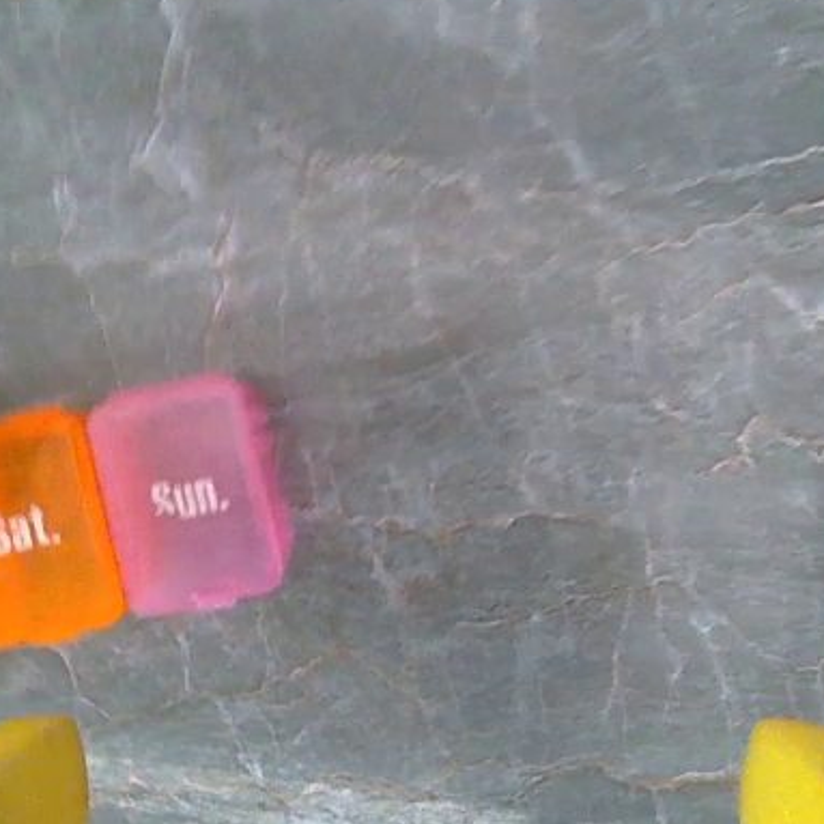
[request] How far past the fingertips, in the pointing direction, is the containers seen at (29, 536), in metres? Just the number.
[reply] 0.056
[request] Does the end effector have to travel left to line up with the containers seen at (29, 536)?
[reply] Yes.
